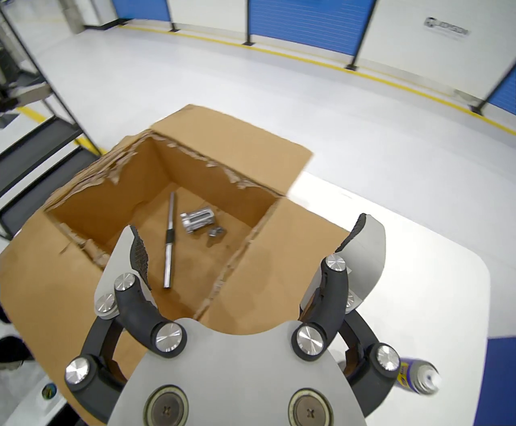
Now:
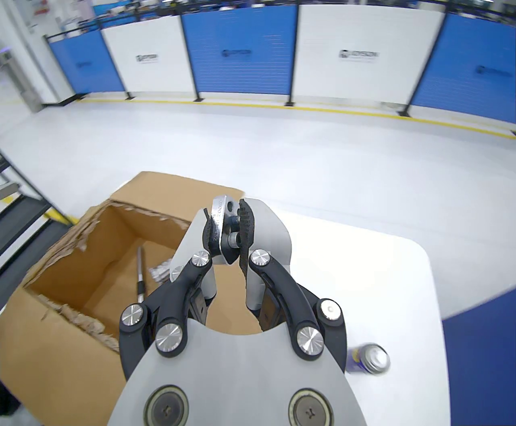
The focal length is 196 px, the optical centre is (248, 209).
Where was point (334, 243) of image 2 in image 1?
[392, 239]
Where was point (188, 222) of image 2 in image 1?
[242, 175]
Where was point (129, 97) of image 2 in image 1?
[173, 28]
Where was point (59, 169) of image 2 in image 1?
[96, 95]
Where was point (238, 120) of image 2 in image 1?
[288, 76]
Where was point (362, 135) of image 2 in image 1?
[424, 123]
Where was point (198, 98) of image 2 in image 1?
[248, 41]
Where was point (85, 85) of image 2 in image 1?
[129, 10]
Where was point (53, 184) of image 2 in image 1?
[88, 110]
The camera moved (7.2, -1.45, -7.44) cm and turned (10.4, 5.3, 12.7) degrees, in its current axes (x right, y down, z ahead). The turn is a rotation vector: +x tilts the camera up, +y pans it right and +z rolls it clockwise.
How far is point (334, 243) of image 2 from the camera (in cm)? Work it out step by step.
Same point in image 1: (392, 239)
Lens distortion: too large to triangulate
Estimated depth ≈ 51.2 cm
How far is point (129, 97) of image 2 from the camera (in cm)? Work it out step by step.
Same point in image 1: (173, 28)
Lens distortion: too large to triangulate
Estimated depth ≈ 330.9 cm
